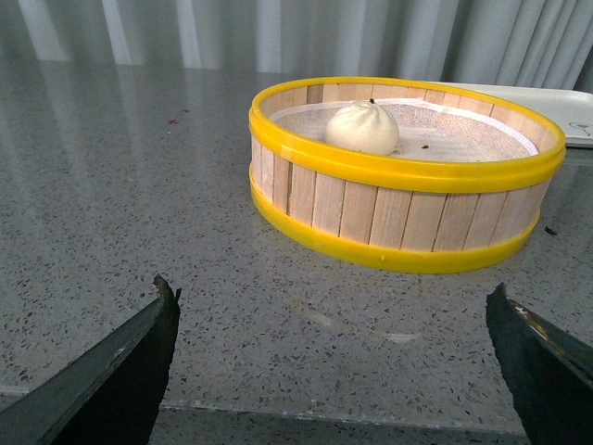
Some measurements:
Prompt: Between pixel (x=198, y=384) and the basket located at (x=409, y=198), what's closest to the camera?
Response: pixel (x=198, y=384)

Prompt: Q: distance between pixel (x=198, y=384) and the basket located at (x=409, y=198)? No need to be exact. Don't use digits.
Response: thirteen centimetres

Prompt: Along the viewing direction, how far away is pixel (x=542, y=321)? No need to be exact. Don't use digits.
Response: nine centimetres

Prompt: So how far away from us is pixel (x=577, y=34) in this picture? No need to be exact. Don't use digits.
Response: sixty-six centimetres

